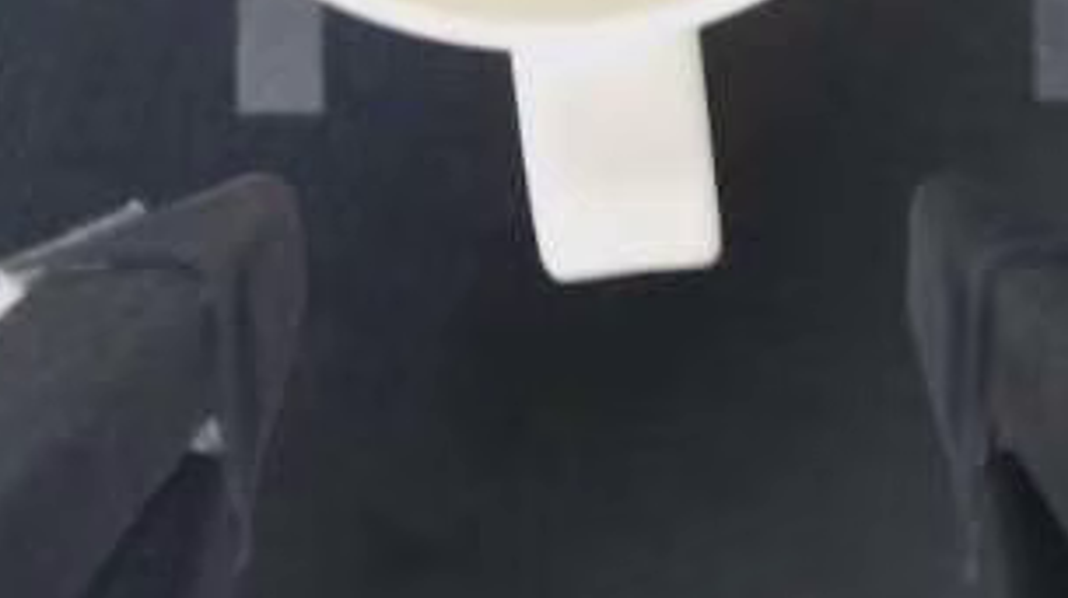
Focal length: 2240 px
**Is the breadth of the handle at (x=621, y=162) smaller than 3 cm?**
Yes.

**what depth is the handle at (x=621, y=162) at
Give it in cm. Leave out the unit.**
17.5

